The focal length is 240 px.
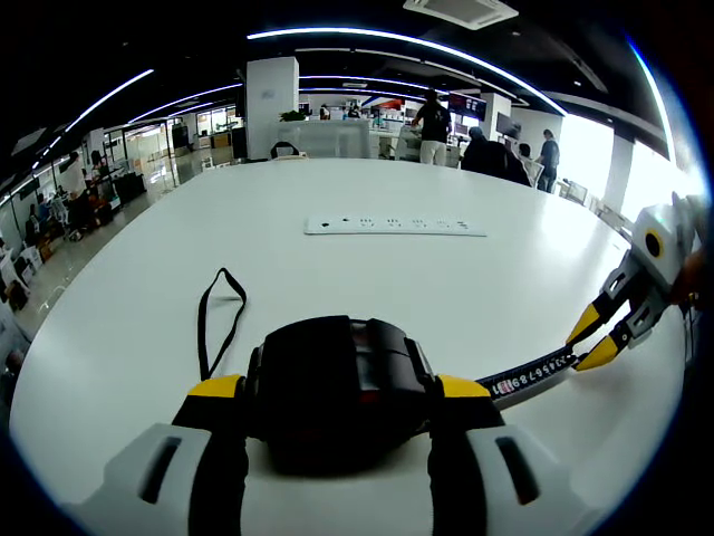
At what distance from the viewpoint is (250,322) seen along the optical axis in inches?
7.40

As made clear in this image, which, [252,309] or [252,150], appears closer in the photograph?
[252,309]

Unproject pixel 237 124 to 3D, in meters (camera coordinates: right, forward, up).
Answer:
(-2.711, 4.432, 3.501)

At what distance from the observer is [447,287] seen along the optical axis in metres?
0.235

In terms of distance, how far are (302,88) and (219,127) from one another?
2407mm

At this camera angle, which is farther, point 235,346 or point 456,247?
point 456,247

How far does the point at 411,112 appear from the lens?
16.231 feet

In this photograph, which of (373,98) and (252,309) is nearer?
(252,309)

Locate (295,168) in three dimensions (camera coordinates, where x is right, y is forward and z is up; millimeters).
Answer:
(-168, 671, 315)

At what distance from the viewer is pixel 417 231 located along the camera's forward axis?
0.334 meters

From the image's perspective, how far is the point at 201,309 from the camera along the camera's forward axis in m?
0.185

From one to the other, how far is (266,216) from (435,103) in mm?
2997

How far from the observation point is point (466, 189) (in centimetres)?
58.8

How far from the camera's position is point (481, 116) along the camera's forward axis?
2.641 m

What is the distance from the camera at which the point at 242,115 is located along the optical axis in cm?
417.5

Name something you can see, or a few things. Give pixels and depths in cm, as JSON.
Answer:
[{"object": "black strap", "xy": [212, 318], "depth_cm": 18.6}, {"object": "white counter", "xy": [367, 279], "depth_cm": 24.1}, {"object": "tape measure", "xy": [336, 374], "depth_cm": 7.0}]

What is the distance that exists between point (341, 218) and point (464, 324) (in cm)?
23.9

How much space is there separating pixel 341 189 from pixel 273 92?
5290 millimetres
